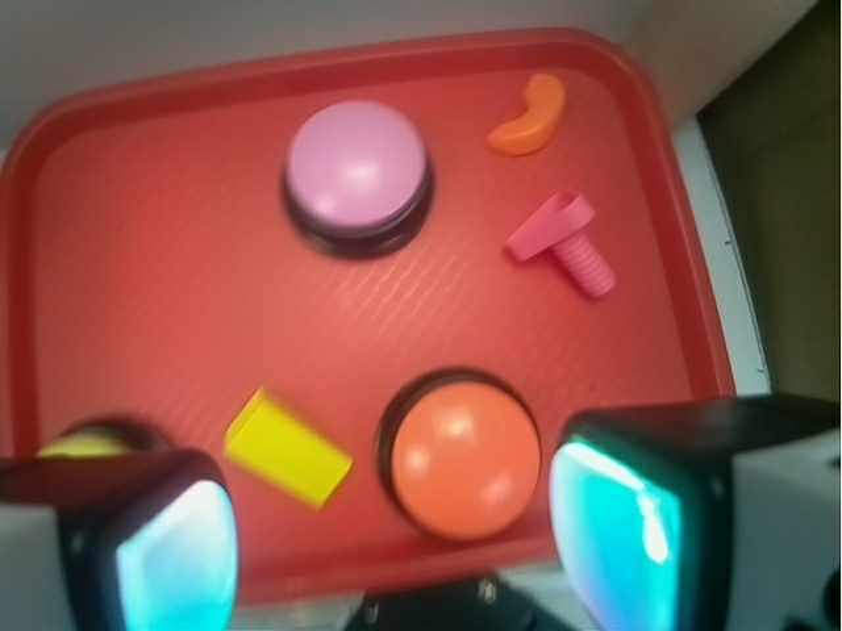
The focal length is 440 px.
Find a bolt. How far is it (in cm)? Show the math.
Pixel: (565, 239)
Edges: (534, 212), (611, 288)
Size in the image = √((611 − 534)² + (288 − 212)²) = 108 px
True size ≈ 6.2 cm
Distance from the camera = focal length × true size / size in the image = 440 × 6.2 / 108 = 25.3 cm
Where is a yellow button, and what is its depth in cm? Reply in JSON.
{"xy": [83, 441], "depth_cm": 20.6}
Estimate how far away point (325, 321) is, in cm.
24.6
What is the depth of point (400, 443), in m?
0.20
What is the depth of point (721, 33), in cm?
19.8
